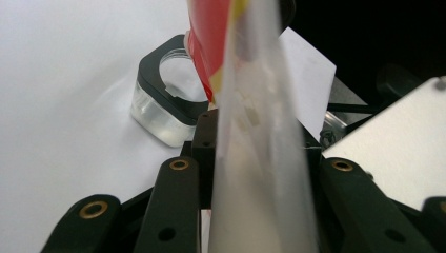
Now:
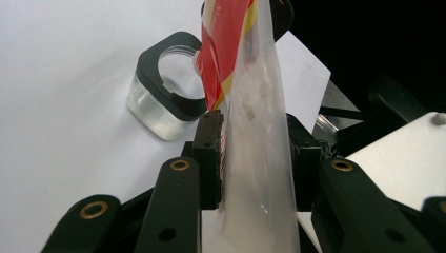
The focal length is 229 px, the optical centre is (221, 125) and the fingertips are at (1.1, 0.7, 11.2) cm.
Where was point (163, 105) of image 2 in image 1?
[167, 111]
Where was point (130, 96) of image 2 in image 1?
[134, 104]
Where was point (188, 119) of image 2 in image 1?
[194, 123]
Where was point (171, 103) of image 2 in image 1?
[176, 108]
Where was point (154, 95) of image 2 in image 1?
[157, 100]
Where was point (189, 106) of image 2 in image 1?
[194, 110]
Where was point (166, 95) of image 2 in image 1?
[169, 99]
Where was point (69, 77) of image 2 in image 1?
[72, 90]
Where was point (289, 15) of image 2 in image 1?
[291, 6]
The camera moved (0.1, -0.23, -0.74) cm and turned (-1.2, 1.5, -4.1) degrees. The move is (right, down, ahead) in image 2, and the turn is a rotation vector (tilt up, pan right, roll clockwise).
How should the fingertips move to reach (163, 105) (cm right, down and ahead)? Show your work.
Match in image 1: (167, 111)
Lens distortion: small
With the camera's turn undone = (167, 111) rotated by (1.2, -1.5, 4.1) degrees = (162, 102)
Disparity in y = 102 - 105 = -3 px, too small to triangulate
Depth by eye: about 19.9 cm
Right of the camera = (x - centre x) * depth / focal length = (163 - 221) * 19.9 / 229 = -5.0 cm
Down from the camera = (y - centre y) * depth / focal length = (105 - 125) * 19.9 / 229 = -1.7 cm
From the fingertips = (right, down, depth) - fingertips = (-5.0, -1.7, 19.9) - (1.1, 0.7, 11.2) = (-6.1, -2.4, 8.7) cm
Would closing now pinch that exact spot? no
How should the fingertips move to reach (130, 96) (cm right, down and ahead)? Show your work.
Match in image 1: (134, 104)
Lens distortion: small
With the camera's turn undone = (134, 104) rotated by (1.2, -1.5, 4.1) degrees = (129, 92)
Disparity in y = 92 - 96 = -4 px, too small to triangulate
Depth by eye: about 23.1 cm
Right of the camera = (x - centre x) * depth / focal length = (130 - 221) * 23.1 / 229 = -9.2 cm
Down from the camera = (y - centre y) * depth / focal length = (96 - 125) * 23.1 / 229 = -2.9 cm
From the fingertips = (right, down, depth) - fingertips = (-9.2, -2.9, 23.1) - (1.1, 0.7, 11.2) = (-10.3, -3.6, 11.9) cm
Would closing now pinch that exact spot? no
